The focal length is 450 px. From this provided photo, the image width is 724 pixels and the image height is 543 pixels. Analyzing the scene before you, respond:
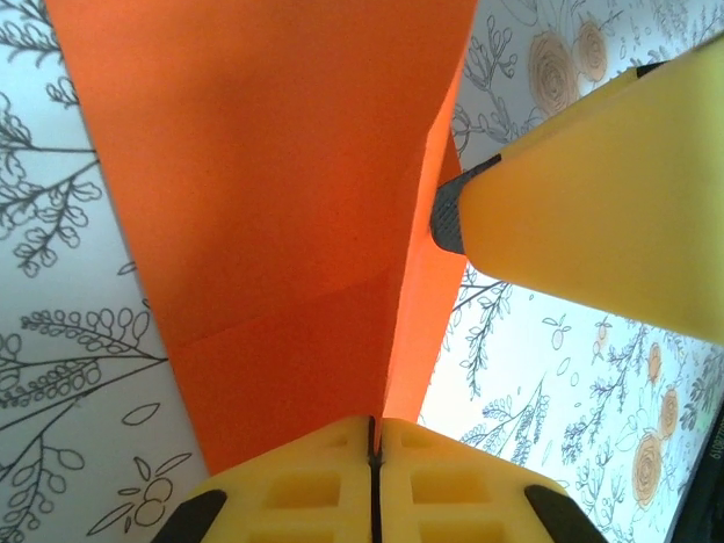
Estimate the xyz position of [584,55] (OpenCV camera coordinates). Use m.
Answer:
(0.097, -0.095, 0.196)

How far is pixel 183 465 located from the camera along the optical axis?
8.9cm

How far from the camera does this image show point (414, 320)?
0.13 m

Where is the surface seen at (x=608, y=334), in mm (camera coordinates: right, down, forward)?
(115, 29, 207)

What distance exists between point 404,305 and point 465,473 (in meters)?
0.06

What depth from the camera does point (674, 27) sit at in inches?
10.60

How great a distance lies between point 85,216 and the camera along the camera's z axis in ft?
0.26

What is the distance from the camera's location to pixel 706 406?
0.30 metres

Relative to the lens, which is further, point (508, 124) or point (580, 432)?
point (580, 432)

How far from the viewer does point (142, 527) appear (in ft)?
0.27

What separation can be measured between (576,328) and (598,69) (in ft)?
0.39

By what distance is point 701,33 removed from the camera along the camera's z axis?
30.2 cm

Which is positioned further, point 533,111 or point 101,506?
point 533,111

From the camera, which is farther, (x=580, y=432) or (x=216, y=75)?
(x=580, y=432)

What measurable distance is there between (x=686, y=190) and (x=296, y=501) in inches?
2.72

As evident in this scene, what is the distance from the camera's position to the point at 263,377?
98mm

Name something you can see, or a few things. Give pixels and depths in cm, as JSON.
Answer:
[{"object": "sheet", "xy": [281, 193], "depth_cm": 10.1}]

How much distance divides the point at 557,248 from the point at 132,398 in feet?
0.25
